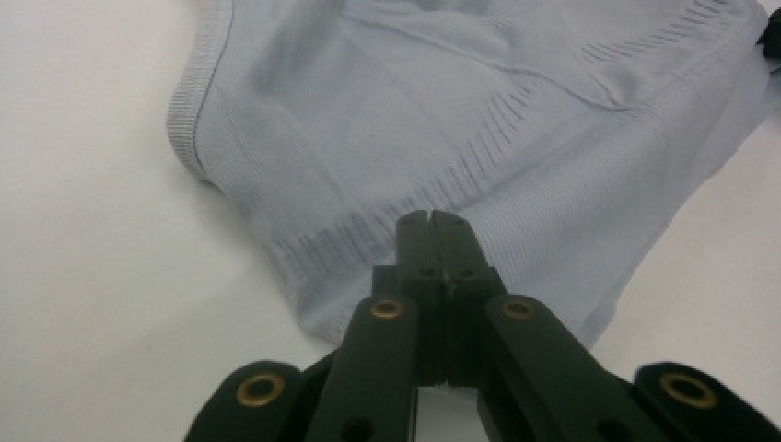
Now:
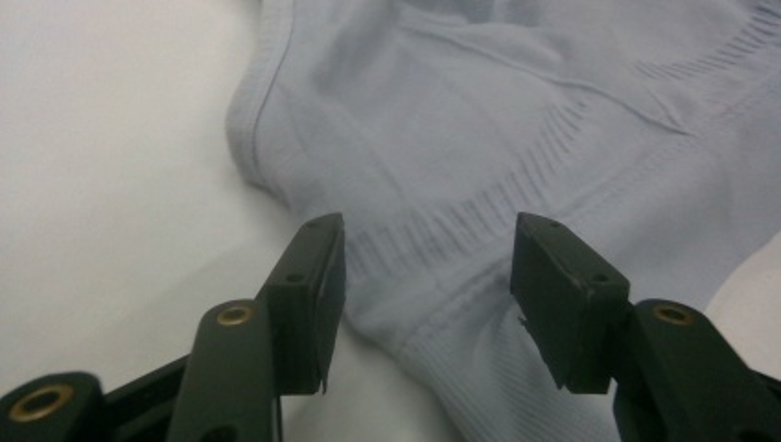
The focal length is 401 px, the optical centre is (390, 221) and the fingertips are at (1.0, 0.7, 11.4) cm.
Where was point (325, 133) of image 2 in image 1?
[264, 137]
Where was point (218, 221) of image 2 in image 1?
[169, 222]
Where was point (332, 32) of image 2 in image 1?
[271, 28]
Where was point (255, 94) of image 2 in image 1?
[192, 98]
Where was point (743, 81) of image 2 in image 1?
[693, 51]
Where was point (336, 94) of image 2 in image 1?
[276, 95]
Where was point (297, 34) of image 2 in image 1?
[236, 28]
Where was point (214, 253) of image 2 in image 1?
[167, 253]
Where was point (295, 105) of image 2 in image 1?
[234, 109]
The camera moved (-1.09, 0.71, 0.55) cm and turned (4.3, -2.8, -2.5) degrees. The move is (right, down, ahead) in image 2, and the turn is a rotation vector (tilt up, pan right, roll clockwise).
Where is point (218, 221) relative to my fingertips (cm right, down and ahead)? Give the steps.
Match in image 1: (169, 222)
Lens distortion: small
With the camera's turn undone = (169, 222) rotated by (-4.3, 2.8, 2.5) degrees = (193, 243)
Disparity in x = 193 − 218 = -25 px
Pixels from centre = 193 − 390 = -197 px
Depth = (focal length × move right − pixels from centre × move ahead) / disparity = (401 × (-1.09) − (-197) × 0.55) / (-25) = (-437.09 − (-108.35)) / (-25) = -328.74 / (-25) = 13.1 cm
Right of the camera = (x − centre x) × depth / focal length = (218 − 390) × 13.1 / 401 = -5.6 cm
Down from the camera = (y − centre y) × depth / focal length = (221 − 221) × 13.1 / 401 = 0.0 cm
From the fingertips = (right, down, depth) − fingertips = (-5.6, 0.0, 13.1) − (1.0, 0.7, 11.4) = (-6.6, -0.7, 1.7) cm
Would the fingertips close on that exact spot? no
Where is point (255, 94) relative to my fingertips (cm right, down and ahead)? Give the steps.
Match in image 1: (192, 98)
Lens distortion: small
With the camera's turn undone = (192, 98) rotated by (-4.3, 2.8, 2.5) degrees = (224, 125)
Disparity in x = 224 − 255 = -31 px
Pixels from centre = 224 − 390 = -166 px
Depth = (focal length × move right − pixels from centre × move ahead) / disparity = (401 × (-1.09) − (-166) × 0.55) / (-31) = (-437.09 − (-91.3)) / (-31) = -345.79 / (-31) = 11.2 cm
Right of the camera = (x − centre x) × depth / focal length = (255 − 390) × 11.2 / 401 = -3.8 cm
Down from the camera = (y − centre y) × depth / focal length = (94 − 221) × 11.2 / 401 = -3.5 cm
From the fingertips = (right, down, depth) − fingertips = (-3.8, -3.5, 11.2) − (1.0, 0.7, 11.4) = (-4.8, -4.2, -0.2) cm
Would the fingertips close on that exact spot? no
